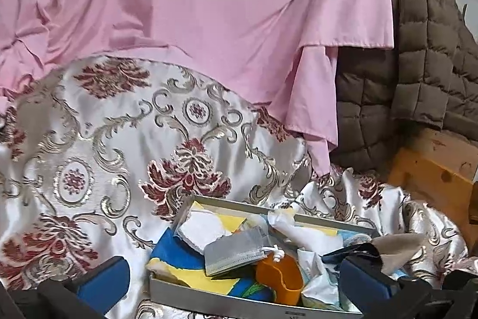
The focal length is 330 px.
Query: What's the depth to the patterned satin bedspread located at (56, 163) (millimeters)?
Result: 465 mm
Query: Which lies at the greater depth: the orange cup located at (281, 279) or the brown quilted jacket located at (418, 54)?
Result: the brown quilted jacket
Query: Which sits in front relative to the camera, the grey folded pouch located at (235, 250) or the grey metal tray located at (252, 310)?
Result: the grey metal tray
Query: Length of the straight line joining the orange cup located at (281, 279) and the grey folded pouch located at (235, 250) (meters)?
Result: 0.08 m
